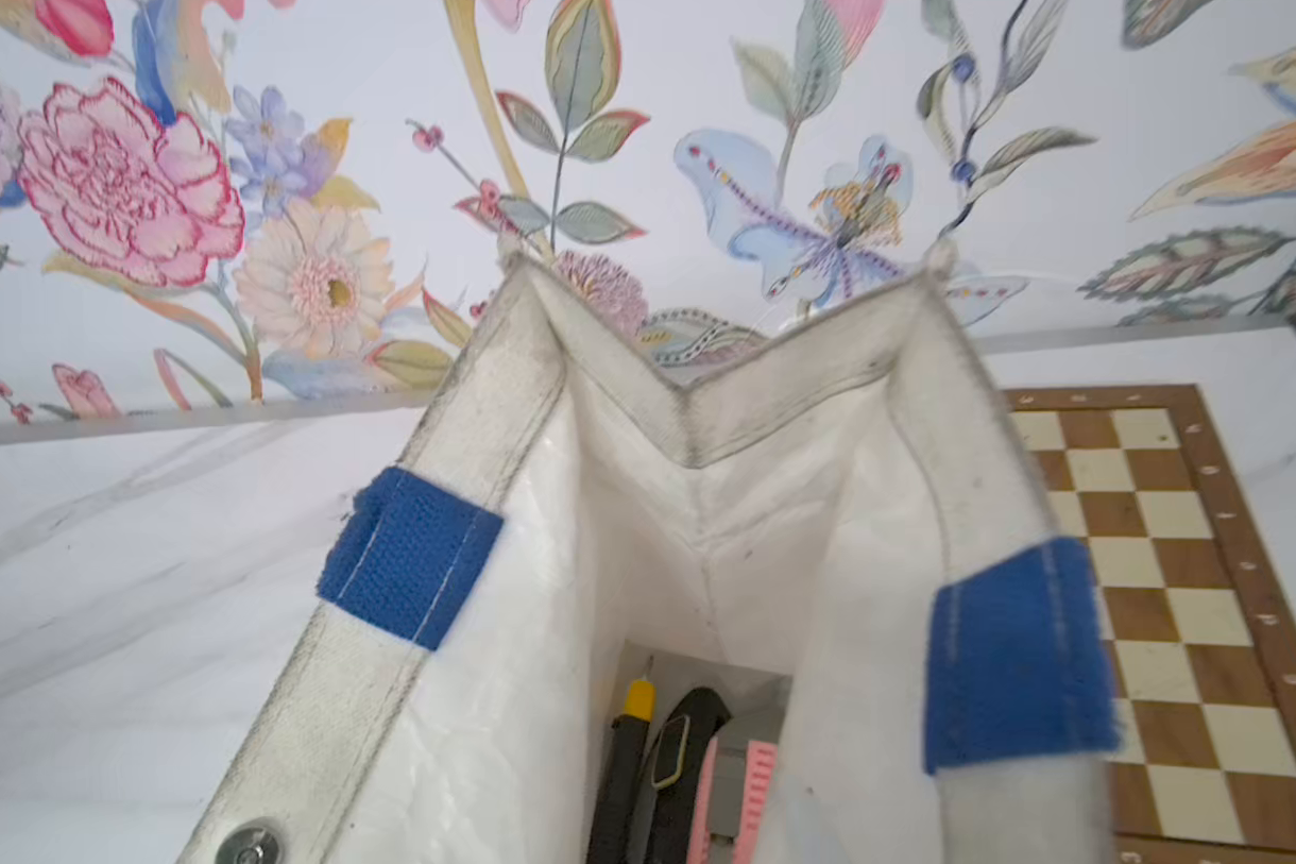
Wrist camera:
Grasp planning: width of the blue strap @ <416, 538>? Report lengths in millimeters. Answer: 34
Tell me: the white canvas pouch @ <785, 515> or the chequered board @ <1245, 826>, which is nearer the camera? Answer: white canvas pouch
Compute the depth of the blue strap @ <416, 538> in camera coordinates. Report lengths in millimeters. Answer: 181
